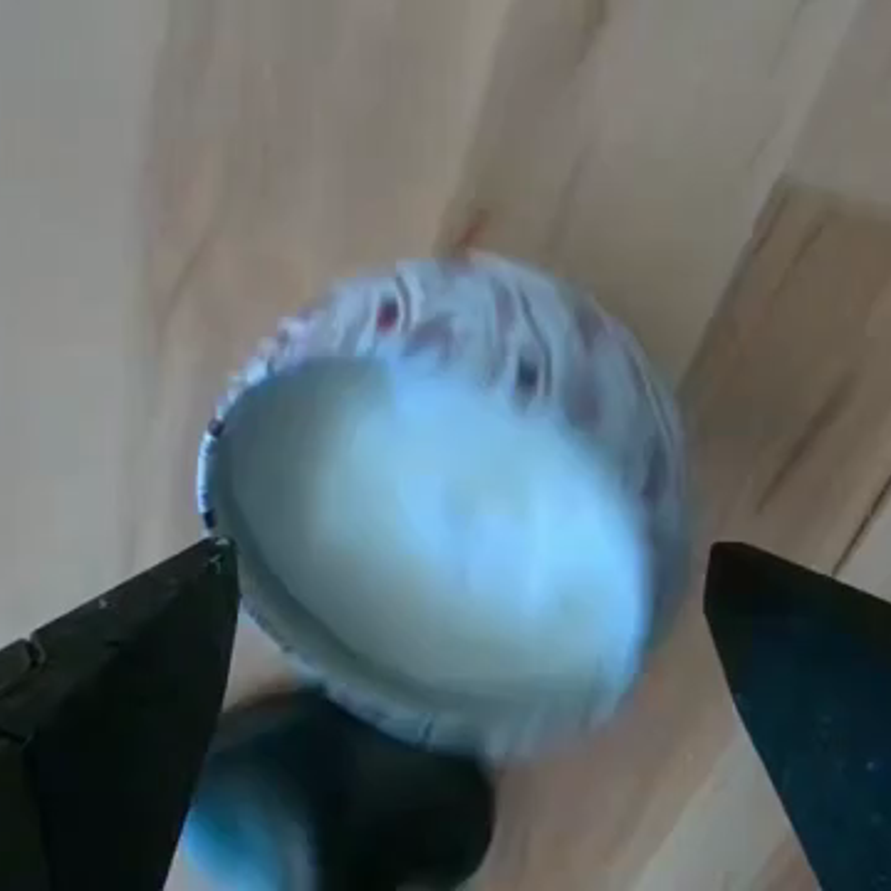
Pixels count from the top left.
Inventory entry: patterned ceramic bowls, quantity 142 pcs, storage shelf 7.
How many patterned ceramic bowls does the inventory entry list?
The entry lists 142 pcs of patterned ceramic bowls.
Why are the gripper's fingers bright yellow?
The gripper's fingers aren't yellow; they are black or very dark.
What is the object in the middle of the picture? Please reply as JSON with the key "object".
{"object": "bowl or cup with a patterned outside"}
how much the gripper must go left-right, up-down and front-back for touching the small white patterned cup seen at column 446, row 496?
left: 0.4 cm, up: 1.4 cm and back: 0.1 cm
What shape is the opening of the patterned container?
The opening is rounded, looking like an oval from this angle.
